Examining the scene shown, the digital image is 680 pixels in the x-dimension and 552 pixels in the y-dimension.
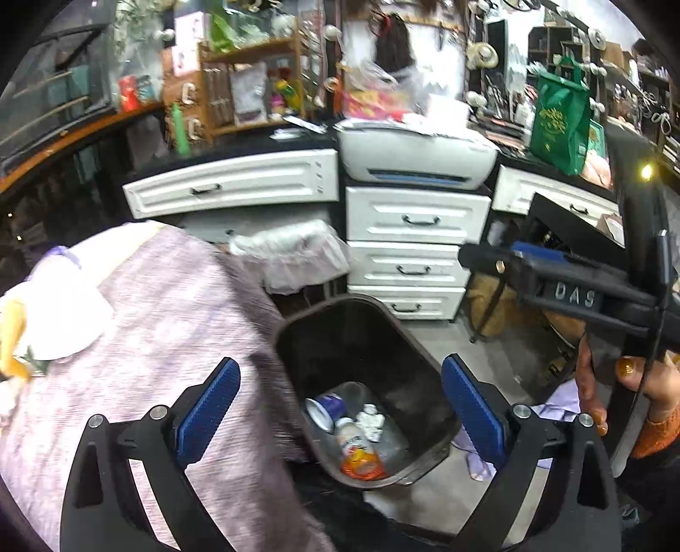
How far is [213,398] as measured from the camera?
0.285ft

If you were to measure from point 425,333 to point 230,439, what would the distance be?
1.000 metres

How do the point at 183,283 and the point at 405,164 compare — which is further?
the point at 405,164

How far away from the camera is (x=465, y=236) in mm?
752

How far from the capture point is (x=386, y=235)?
77.5 centimetres

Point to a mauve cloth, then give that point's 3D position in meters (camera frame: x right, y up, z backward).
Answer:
[170, 323], at (-0.158, -0.035, -0.204)

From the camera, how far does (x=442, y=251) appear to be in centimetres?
78.8

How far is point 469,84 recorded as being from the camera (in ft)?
2.262

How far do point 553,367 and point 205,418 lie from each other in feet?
3.975

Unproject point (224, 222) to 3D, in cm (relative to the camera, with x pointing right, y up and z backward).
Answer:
(-44.4, 23.9, -90.9)

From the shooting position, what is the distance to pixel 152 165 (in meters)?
0.680

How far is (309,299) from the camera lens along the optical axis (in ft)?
3.590

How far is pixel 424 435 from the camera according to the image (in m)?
0.417

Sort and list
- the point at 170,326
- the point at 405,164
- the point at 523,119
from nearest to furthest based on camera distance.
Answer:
the point at 170,326 → the point at 405,164 → the point at 523,119

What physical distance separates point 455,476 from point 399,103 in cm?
114.8

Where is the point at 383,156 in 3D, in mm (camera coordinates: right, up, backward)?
(105, 316, -579)

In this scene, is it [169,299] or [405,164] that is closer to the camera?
[169,299]

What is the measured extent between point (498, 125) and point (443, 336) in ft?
2.827
